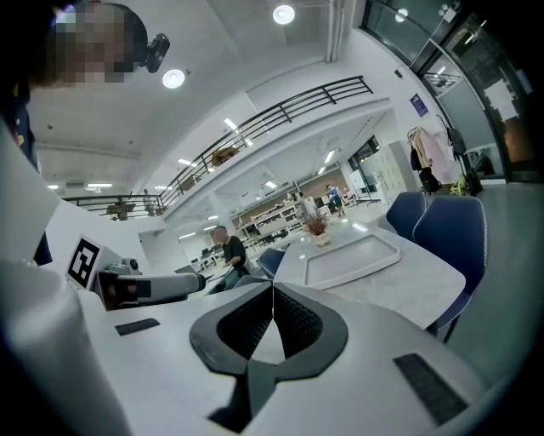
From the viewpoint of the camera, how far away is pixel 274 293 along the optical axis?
0.096 metres

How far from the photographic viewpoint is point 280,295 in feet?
0.298

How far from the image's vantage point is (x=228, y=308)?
6.6 centimetres

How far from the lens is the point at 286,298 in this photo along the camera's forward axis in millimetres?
85

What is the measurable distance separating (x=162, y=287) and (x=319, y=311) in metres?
0.163

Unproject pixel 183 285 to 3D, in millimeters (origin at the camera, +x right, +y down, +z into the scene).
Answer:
(-105, 77, 122)

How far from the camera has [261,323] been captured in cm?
8.7

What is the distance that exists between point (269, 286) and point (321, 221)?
0.781 meters

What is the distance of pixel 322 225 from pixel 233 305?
81.4 centimetres

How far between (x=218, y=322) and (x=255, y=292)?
3.7 centimetres

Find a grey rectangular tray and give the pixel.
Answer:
(352, 257)

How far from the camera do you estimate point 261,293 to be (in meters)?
0.090

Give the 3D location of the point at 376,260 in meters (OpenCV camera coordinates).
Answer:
(0.363, 0.143, 0.369)

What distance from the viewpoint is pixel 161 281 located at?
0.111 metres

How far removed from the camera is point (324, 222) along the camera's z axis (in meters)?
0.810
